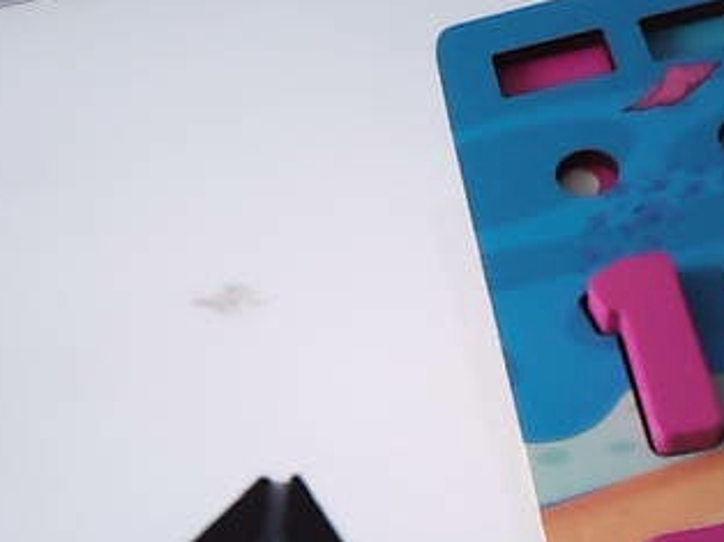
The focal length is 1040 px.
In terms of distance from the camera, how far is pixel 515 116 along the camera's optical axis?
230 mm

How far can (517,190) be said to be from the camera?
0.219 metres

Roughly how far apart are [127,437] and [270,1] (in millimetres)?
257

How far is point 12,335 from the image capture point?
310 mm

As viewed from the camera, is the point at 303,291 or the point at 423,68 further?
the point at 423,68

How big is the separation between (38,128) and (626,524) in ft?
1.022

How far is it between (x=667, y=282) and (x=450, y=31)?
88 millimetres

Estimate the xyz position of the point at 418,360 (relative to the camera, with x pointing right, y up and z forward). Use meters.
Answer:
(0.014, -0.023, 0.265)

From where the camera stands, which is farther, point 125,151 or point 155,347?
point 125,151

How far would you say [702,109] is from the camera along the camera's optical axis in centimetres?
22.1

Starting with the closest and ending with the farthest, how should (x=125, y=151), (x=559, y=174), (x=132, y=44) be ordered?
1. (x=559, y=174)
2. (x=125, y=151)
3. (x=132, y=44)

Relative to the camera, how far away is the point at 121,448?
0.263 metres

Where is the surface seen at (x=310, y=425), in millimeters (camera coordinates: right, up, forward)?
(-13, -38, 255)

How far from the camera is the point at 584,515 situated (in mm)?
178

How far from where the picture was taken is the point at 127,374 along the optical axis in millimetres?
285

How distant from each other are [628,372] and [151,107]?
0.267 meters

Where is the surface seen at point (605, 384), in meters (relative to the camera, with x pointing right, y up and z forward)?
(0.044, -0.021, 0.190)

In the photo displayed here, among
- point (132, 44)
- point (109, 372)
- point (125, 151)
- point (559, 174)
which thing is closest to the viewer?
point (559, 174)

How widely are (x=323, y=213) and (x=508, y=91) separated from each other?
100 millimetres

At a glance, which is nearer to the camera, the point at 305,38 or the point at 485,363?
the point at 485,363

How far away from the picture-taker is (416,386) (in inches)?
10.12

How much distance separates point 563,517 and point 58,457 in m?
0.143

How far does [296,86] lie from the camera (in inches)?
15.67
